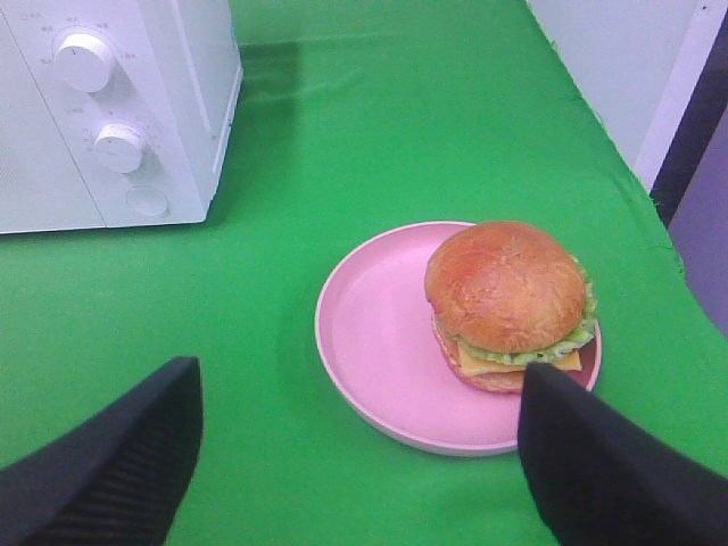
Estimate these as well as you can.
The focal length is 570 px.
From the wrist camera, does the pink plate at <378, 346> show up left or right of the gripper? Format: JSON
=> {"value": "right"}
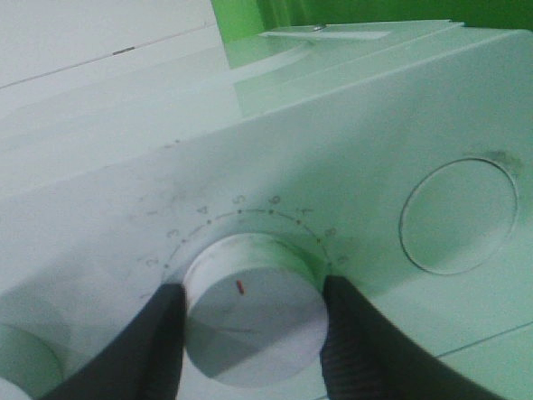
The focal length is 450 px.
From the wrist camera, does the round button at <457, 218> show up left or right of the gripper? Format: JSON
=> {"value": "right"}
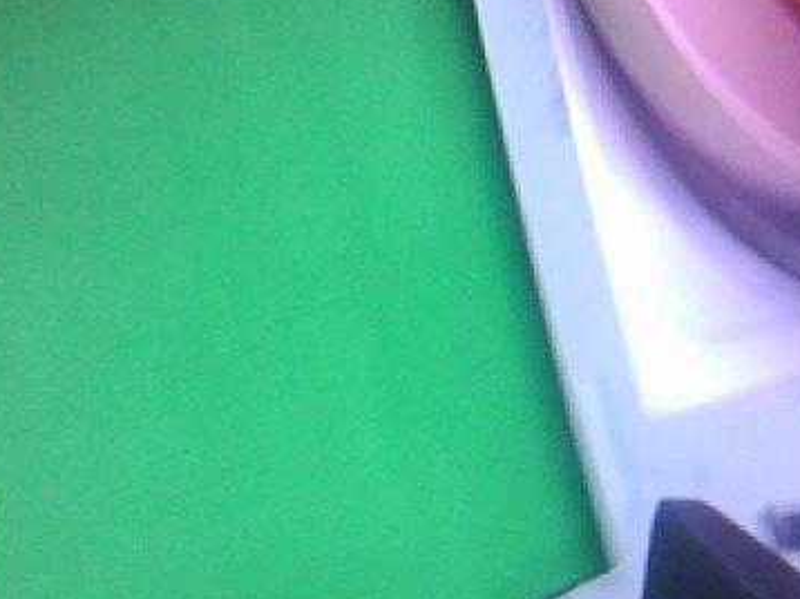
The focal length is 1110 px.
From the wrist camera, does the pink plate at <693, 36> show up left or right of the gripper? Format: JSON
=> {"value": "right"}
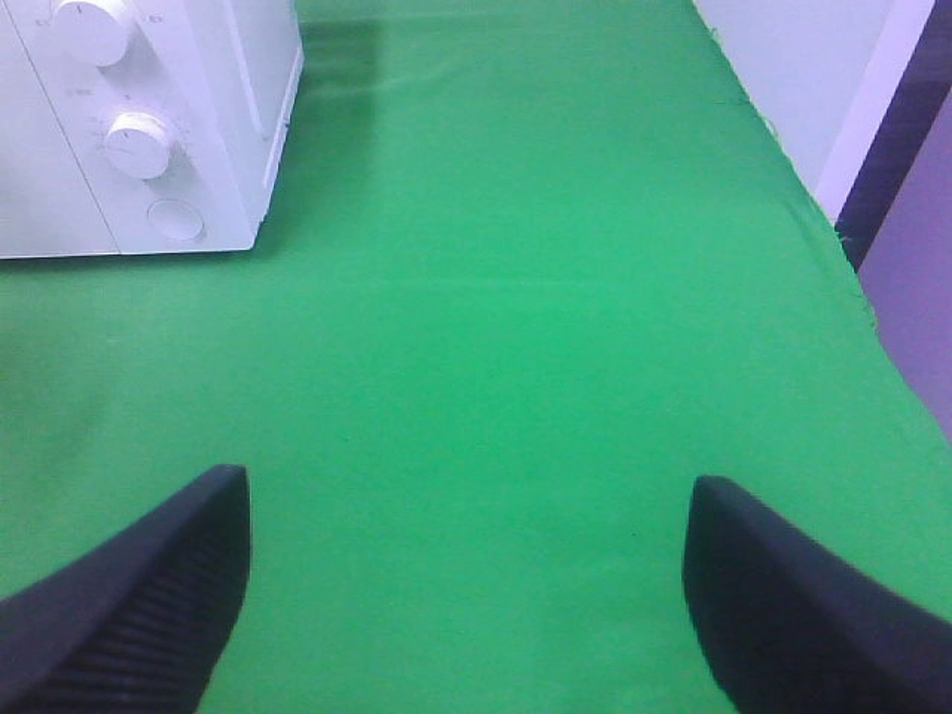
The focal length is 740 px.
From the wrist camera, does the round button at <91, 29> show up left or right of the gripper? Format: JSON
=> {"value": "left"}
